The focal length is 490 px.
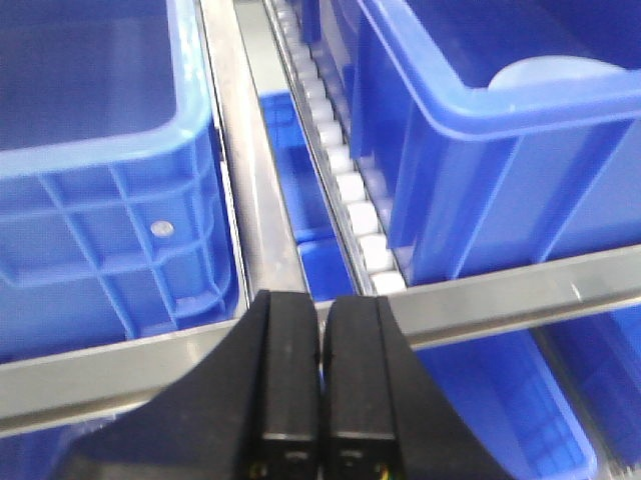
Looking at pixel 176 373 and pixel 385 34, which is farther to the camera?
pixel 176 373

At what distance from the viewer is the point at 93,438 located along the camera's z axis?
66 mm

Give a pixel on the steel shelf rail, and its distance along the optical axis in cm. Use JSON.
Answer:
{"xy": [502, 295], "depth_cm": 34.5}

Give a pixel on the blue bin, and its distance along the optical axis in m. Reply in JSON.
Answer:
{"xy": [502, 149], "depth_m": 0.242}

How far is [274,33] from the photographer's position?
2.232 feet

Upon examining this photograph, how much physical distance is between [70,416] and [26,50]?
42.5 centimetres

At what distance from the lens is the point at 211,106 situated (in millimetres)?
230

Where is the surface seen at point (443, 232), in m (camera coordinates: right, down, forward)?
(0.083, 0.009, 0.303)

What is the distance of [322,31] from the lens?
0.56 m

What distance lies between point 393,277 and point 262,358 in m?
0.29

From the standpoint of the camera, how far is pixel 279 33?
678mm

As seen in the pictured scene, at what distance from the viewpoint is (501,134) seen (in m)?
0.23

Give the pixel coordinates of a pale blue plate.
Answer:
(552, 76)

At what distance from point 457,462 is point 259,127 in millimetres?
395

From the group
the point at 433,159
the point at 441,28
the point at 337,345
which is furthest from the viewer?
the point at 441,28

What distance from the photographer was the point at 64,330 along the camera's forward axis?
30.1 cm

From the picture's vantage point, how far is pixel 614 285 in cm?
34.6

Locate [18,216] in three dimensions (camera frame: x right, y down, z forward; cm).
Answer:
(-12.6, -0.1, 21.6)

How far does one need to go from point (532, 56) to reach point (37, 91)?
532 mm

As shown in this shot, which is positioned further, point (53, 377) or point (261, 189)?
point (261, 189)
